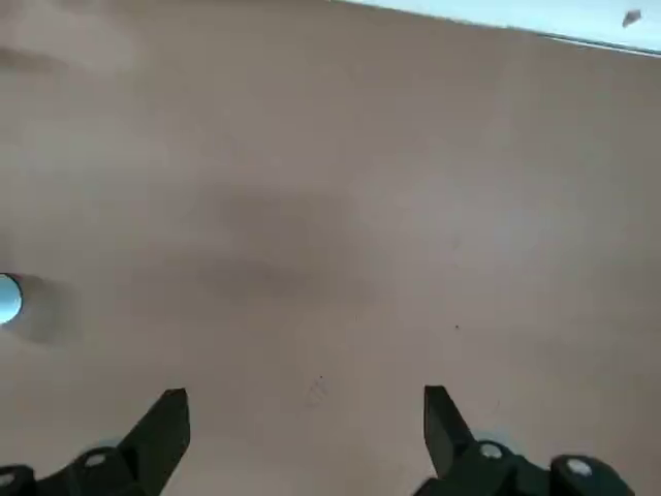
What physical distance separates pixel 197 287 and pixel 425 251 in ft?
0.817

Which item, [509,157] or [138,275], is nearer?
[509,157]

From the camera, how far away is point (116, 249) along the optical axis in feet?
1.448

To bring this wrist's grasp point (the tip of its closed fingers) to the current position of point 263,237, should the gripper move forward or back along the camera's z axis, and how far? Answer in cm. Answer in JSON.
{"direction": "forward", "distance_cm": 27.4}

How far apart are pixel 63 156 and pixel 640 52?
60.6 cm

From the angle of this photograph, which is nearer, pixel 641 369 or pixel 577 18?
pixel 577 18

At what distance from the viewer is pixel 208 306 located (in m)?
0.440

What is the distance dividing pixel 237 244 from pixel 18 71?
0.990 ft

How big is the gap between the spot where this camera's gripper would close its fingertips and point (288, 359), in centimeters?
29.4

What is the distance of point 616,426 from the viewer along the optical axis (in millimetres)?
424

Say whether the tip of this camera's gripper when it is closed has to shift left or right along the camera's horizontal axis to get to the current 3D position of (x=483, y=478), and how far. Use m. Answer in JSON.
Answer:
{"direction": "right", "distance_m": 0.042}

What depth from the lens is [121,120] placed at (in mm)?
428

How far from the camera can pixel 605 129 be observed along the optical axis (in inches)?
15.67

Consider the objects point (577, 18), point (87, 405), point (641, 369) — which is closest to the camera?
point (577, 18)

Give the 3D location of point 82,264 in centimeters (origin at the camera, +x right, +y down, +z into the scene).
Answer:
(-28.0, 1.6, 44.5)

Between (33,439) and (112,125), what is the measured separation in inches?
14.86

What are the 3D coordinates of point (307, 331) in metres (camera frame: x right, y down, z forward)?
(-0.027, 0.089, 0.435)

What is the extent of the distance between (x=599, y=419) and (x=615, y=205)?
0.227 m

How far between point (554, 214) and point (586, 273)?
0.230 ft

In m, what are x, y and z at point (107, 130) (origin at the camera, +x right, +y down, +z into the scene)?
(-0.243, -0.129, 0.430)

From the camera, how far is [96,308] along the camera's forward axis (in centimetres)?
44.9

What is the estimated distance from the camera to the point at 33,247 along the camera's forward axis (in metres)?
0.447

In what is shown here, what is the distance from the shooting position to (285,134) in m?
0.419

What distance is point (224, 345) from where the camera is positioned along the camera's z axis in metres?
0.443

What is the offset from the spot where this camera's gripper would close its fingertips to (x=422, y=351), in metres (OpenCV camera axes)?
(0.106, 0.055, 0.273)

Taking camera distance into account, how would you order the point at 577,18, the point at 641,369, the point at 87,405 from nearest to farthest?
1. the point at 577,18
2. the point at 641,369
3. the point at 87,405
